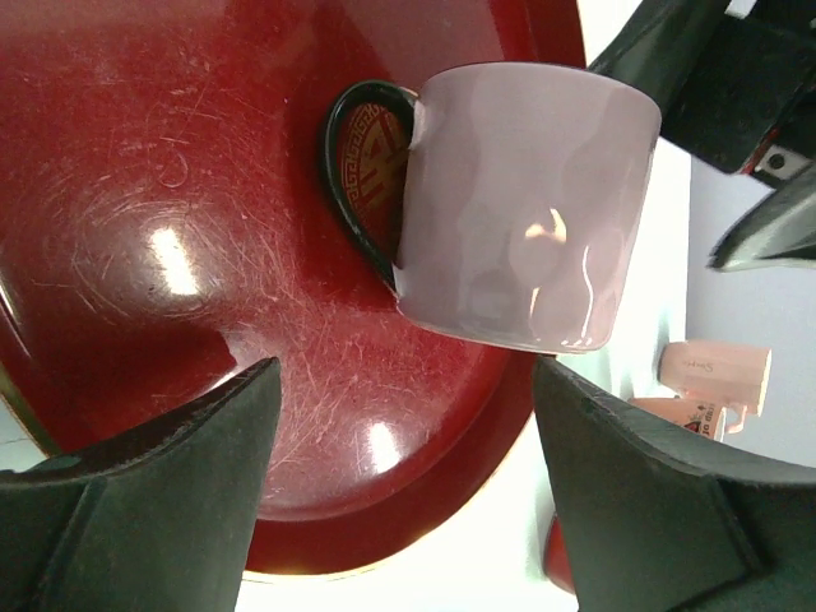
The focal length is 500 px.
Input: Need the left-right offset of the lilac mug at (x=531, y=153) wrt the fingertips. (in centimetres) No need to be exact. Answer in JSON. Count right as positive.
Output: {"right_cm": 4}
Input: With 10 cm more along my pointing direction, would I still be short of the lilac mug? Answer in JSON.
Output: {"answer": false}
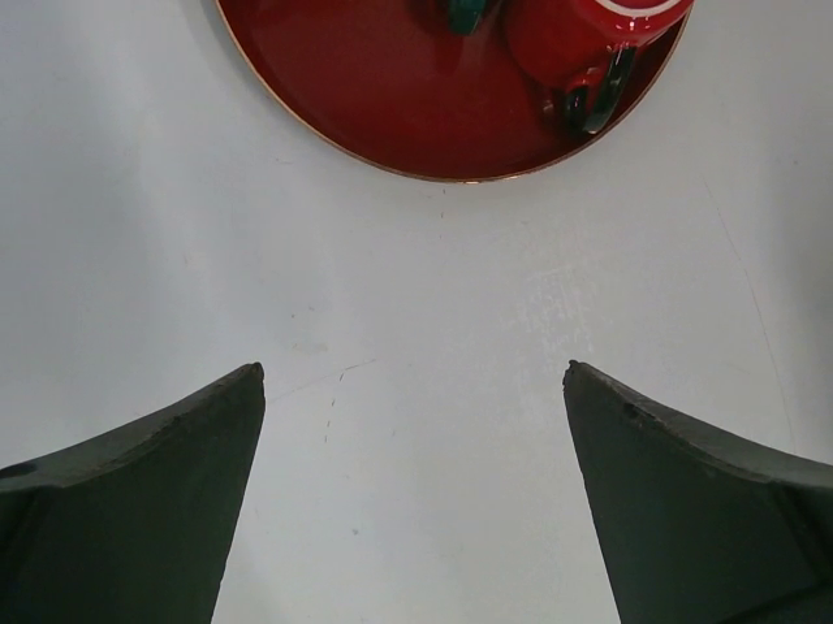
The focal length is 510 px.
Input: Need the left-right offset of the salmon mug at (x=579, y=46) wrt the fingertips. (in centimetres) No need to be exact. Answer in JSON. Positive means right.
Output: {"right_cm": 9}
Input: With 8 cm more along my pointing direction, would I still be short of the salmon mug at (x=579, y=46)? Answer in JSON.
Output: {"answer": true}
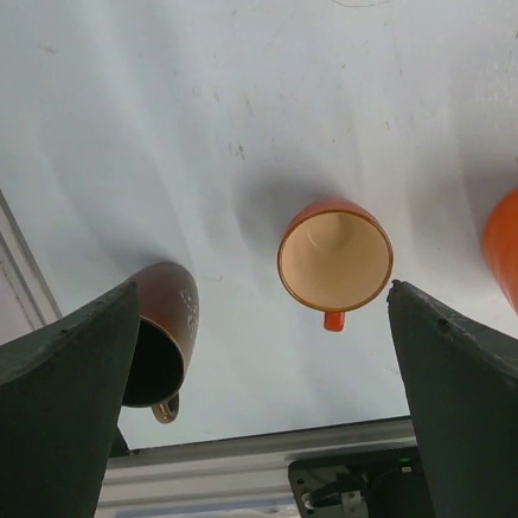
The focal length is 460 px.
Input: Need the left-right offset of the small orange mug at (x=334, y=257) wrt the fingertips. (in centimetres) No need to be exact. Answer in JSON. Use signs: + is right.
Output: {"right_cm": 4}
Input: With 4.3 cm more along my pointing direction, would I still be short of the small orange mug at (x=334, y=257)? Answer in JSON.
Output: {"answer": true}
